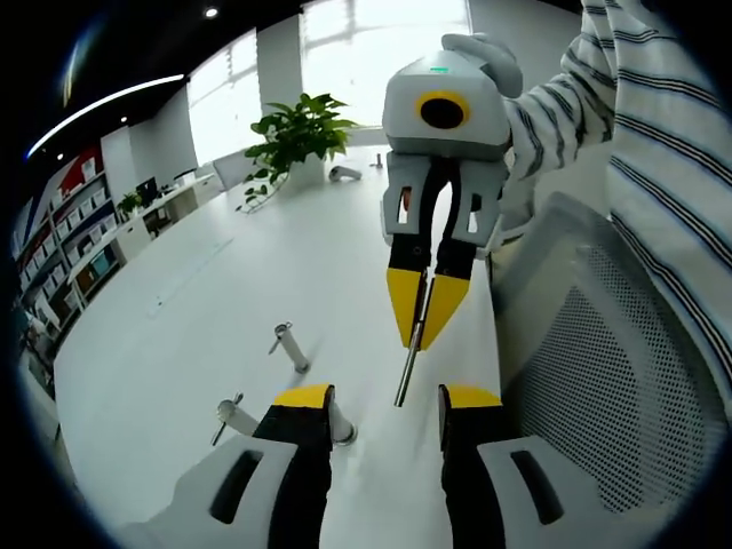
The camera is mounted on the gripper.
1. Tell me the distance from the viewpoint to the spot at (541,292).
roughly 25.5 cm
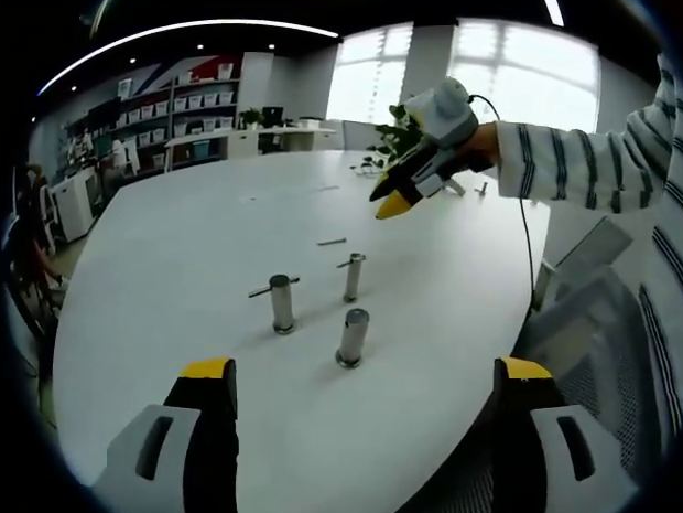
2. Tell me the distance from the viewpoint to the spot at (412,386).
roughly 19.6 cm
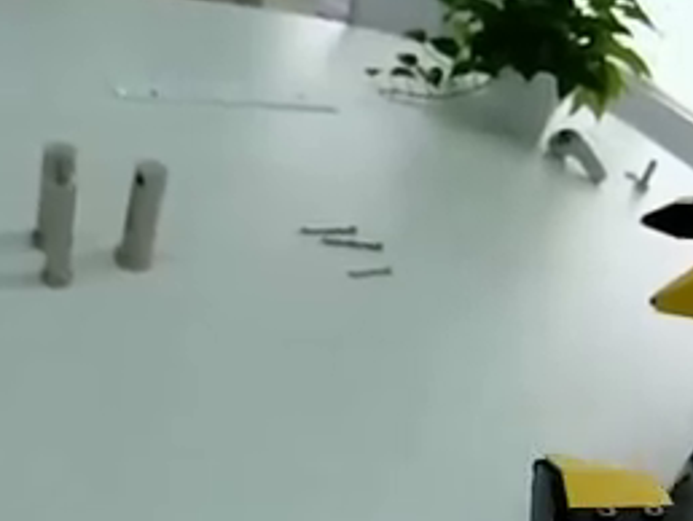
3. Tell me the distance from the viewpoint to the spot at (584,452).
roughly 34.6 cm
